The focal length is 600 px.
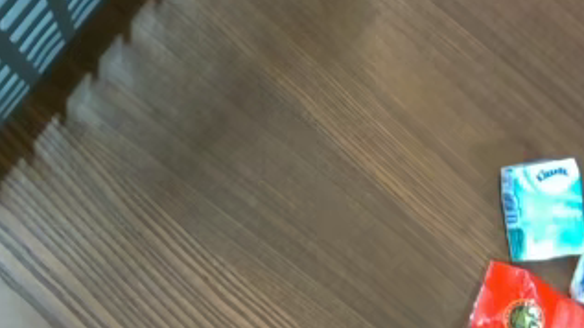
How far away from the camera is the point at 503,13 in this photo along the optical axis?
486 mm

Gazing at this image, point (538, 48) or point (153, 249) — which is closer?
point (153, 249)

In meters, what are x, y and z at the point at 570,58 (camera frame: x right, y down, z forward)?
(0.219, -0.082, 0.493)

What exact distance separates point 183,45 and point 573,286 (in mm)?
350

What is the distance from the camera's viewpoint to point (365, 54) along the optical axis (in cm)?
46.3

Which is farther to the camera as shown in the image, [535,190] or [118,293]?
[535,190]

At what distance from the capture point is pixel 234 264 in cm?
43.3

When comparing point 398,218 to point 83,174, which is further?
point 398,218

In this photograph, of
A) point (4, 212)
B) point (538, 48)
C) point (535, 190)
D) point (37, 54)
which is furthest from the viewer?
point (538, 48)

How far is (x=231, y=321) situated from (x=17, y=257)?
0.519ft

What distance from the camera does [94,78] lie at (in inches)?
16.76

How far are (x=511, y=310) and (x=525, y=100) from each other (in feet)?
0.538

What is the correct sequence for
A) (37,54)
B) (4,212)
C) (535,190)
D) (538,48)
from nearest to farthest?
1. (37,54)
2. (4,212)
3. (535,190)
4. (538,48)

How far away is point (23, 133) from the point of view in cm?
41.3

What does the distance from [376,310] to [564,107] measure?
21.9 cm

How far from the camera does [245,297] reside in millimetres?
432

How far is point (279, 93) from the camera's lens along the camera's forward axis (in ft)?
1.474

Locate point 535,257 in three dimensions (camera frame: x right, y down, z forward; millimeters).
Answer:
(180, 70, 449)

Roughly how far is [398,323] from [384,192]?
0.328 ft

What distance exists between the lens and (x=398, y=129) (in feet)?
1.520

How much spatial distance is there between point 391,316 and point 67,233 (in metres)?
0.247

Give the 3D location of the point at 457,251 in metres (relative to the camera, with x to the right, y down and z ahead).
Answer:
(0.127, 0.068, 0.464)

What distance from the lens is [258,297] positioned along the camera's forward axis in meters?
0.434
